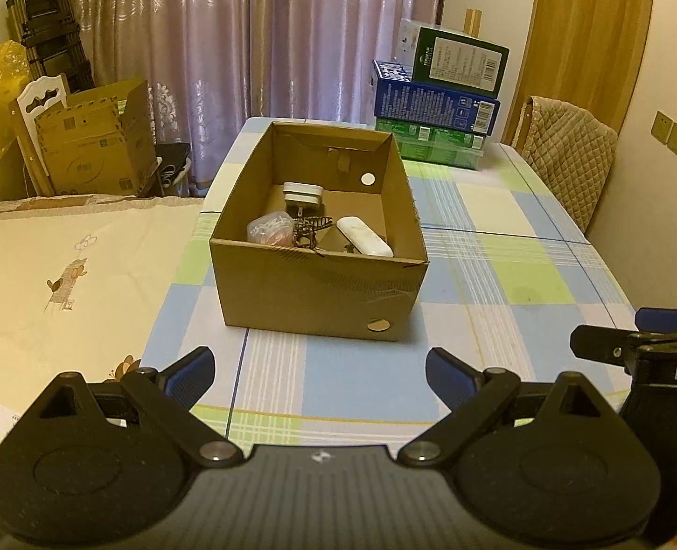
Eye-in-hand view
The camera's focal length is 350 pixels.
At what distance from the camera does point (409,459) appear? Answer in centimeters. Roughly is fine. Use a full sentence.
Point (409,459) has a depth from the camera of 6 centimeters.
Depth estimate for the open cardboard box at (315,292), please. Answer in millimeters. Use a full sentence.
From the viewpoint of this photo, the open cardboard box at (315,292) is 353 millimeters away.
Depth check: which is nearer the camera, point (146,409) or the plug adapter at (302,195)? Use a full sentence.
Checking point (146,409) against the plug adapter at (302,195), the one with less depth is point (146,409).
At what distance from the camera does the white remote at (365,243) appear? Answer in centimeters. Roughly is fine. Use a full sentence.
Seen from the camera, the white remote at (365,243) lies at a depth of 49 centimeters.
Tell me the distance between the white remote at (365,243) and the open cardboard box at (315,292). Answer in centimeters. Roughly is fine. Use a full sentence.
As the crow flies, the white remote at (365,243) to the open cardboard box at (315,292) is 16 centimeters.
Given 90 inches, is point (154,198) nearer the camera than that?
Yep.
